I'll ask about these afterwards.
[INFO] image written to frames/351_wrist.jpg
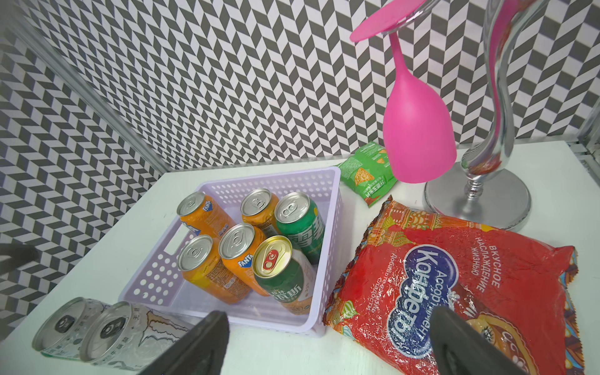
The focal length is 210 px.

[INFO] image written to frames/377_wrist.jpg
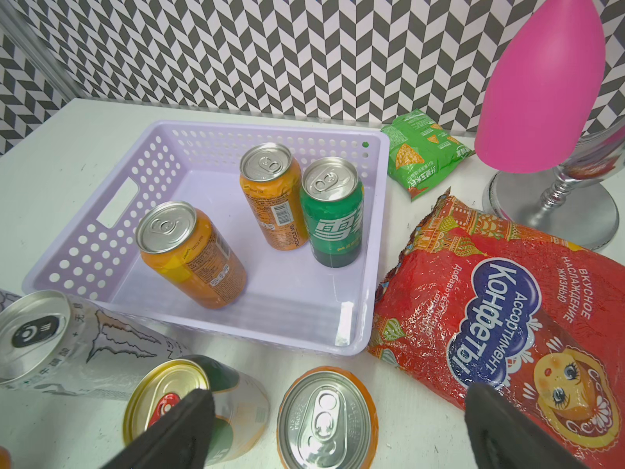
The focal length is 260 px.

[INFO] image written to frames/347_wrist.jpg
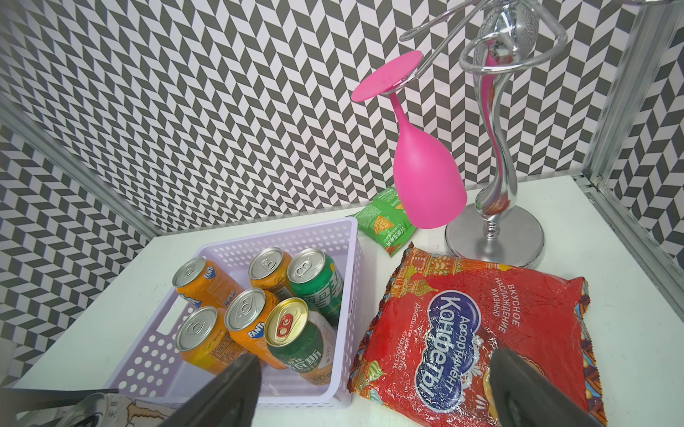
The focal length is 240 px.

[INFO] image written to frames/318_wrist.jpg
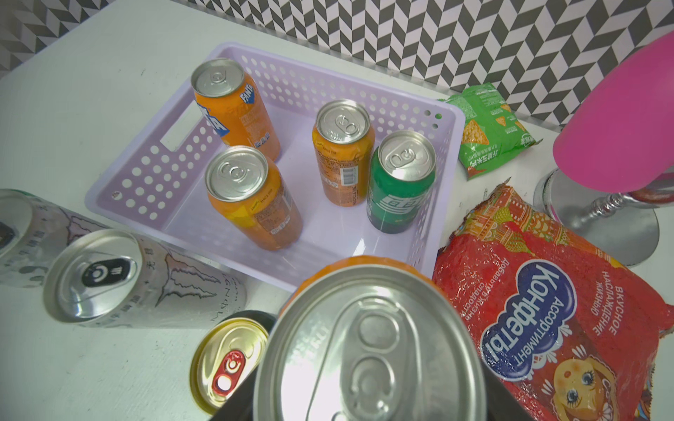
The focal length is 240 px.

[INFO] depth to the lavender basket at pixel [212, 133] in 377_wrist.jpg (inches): 15.0
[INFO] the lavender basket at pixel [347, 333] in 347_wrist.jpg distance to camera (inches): 11.7
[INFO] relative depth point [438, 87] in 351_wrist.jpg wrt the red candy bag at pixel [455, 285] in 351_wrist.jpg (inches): 5.4
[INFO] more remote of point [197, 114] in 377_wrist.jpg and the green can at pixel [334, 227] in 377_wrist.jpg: point [197, 114] in 377_wrist.jpg
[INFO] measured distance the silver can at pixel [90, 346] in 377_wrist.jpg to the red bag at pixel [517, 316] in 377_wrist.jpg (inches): 13.4
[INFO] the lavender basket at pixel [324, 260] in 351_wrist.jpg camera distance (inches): 10.8
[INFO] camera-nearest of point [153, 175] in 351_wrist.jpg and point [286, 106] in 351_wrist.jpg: point [286, 106] in 351_wrist.jpg
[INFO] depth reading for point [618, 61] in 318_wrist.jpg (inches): 12.1
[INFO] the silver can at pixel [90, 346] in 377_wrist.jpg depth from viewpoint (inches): 7.0
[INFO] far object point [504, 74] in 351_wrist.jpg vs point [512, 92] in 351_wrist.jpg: point [512, 92] in 351_wrist.jpg
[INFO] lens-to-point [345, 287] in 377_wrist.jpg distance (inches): 12.3
